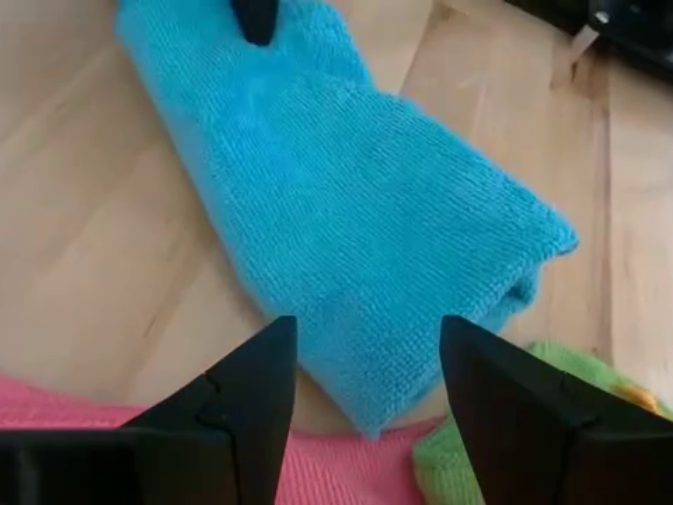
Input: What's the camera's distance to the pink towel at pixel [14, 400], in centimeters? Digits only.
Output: 13
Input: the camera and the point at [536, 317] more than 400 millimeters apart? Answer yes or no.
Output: no
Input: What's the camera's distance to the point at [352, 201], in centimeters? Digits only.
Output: 18
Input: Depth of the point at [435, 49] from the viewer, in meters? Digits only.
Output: 0.29
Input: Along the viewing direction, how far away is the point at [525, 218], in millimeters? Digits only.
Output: 162
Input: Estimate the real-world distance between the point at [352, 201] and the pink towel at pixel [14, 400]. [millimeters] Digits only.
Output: 128
